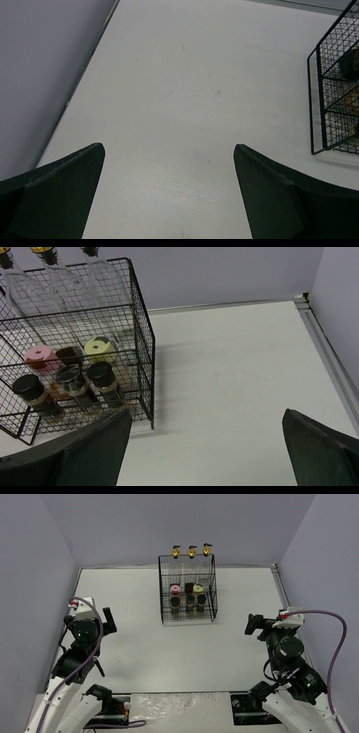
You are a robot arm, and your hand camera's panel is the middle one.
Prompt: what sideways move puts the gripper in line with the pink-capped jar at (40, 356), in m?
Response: It's 0.291 meters left.

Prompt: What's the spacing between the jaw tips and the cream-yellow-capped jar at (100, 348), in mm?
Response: Around 359 millimeters to the cream-yellow-capped jar at (100, 348).

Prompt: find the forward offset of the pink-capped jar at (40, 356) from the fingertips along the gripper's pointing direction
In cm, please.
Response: 23.7 centimeters or so.

